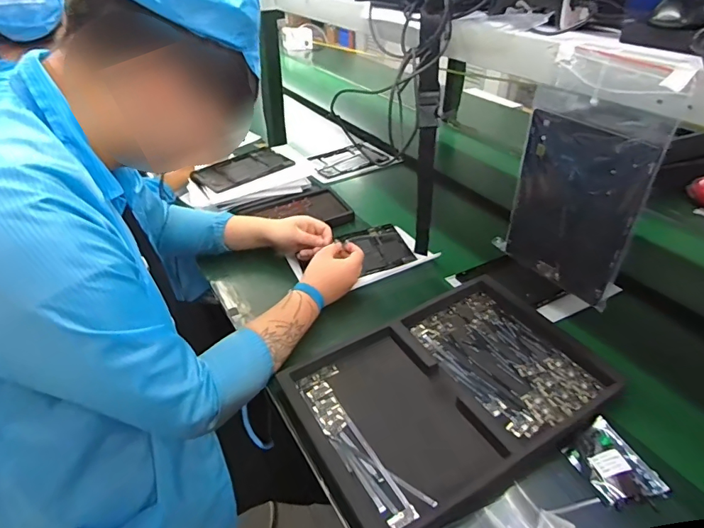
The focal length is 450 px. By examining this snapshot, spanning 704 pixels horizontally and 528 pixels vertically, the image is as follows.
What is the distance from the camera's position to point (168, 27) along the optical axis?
21.48 inches

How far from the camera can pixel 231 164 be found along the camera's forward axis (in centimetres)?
122.2

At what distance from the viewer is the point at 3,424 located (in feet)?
1.88

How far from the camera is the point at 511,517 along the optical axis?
0.57 meters

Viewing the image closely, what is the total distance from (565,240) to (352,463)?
405 millimetres

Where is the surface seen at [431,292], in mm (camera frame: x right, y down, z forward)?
(152, 54, 871)

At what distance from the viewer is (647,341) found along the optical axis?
0.81 m

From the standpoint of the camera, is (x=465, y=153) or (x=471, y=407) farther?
(x=465, y=153)

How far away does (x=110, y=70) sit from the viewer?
585mm

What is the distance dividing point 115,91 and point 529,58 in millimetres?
544

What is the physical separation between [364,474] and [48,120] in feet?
1.89

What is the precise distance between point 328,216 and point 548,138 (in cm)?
60.4

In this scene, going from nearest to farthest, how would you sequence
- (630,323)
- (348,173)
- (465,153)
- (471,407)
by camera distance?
(471,407)
(630,323)
(348,173)
(465,153)

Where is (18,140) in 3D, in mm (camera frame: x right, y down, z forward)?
(-372, -137, 506)

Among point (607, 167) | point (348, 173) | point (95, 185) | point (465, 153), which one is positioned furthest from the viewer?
point (465, 153)

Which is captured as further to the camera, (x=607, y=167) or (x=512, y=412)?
(x=512, y=412)

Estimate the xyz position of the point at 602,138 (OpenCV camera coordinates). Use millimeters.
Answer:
(275, -139, 499)

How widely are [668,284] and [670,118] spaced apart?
597 millimetres

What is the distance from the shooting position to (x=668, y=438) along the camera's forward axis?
2.005ft

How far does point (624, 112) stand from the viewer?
47.8 centimetres

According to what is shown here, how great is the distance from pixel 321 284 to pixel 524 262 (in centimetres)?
33.5

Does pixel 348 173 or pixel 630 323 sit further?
pixel 348 173

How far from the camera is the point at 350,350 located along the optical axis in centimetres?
85.6
